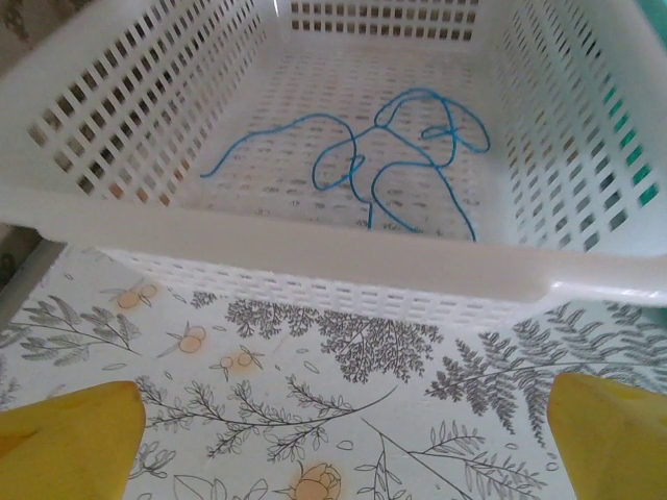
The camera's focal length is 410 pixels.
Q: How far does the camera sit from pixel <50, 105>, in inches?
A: 6.8 in
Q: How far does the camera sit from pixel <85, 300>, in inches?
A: 8.8 in
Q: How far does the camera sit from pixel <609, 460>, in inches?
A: 2.9 in
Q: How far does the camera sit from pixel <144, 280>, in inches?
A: 9.1 in
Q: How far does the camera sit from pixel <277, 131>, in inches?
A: 11.8 in
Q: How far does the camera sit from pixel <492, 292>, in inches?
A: 4.1 in
